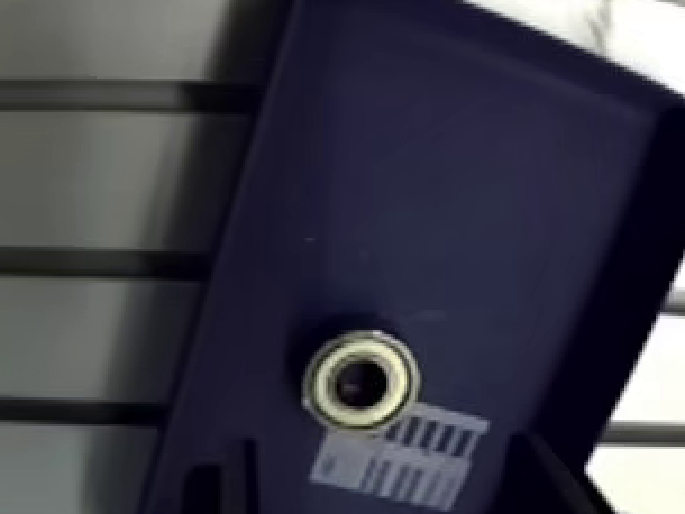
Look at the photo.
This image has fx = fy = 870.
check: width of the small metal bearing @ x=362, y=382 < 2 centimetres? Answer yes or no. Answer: no
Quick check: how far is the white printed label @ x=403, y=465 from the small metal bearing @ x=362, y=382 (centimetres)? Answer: 3.5 centimetres
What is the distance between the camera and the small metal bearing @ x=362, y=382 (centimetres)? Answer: 25.7 centimetres
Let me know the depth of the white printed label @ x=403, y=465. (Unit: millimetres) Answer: 274 millimetres
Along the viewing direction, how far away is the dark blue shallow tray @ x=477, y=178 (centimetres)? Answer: 23.3 centimetres
